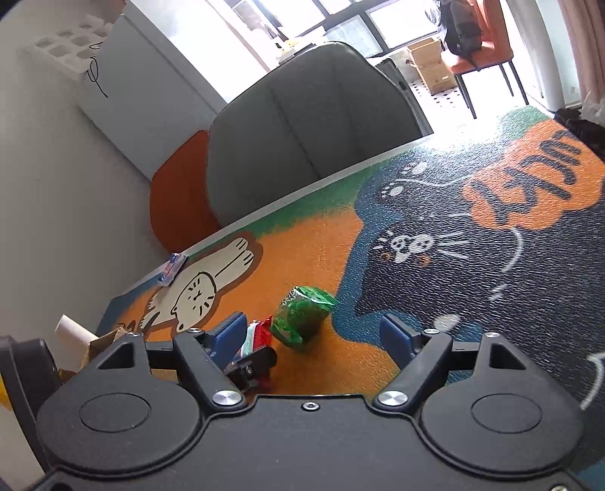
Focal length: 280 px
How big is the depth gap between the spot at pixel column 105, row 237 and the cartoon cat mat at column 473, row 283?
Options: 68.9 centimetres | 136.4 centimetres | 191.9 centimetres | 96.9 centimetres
68.9 centimetres
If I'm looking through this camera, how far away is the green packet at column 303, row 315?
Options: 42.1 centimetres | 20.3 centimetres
20.3 centimetres
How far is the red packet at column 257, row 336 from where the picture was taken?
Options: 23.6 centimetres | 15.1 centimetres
23.6 centimetres
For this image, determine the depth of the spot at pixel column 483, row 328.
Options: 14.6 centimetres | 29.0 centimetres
14.6 centimetres
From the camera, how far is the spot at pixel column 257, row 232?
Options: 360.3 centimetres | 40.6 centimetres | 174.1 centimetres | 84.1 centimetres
40.6 centimetres
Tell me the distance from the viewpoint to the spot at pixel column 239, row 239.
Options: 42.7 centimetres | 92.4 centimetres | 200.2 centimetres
42.7 centimetres
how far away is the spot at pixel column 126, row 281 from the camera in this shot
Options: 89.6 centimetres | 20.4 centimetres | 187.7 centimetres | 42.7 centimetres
89.6 centimetres
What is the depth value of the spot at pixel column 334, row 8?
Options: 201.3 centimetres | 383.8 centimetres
201.3 centimetres
